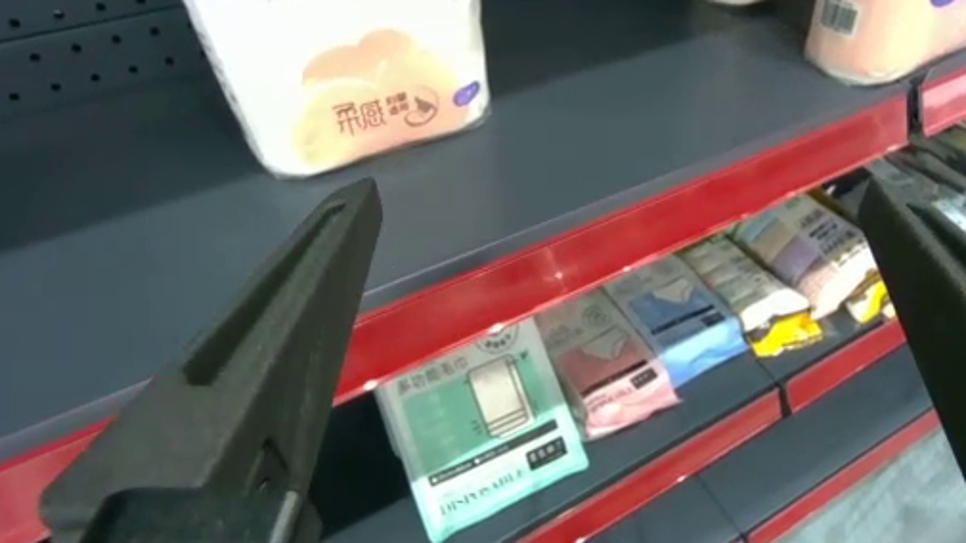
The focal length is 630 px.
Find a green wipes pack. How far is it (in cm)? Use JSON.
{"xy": [486, 440], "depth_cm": 65.5}
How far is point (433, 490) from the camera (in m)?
0.635
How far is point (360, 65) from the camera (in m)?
0.375
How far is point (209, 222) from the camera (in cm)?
39.0
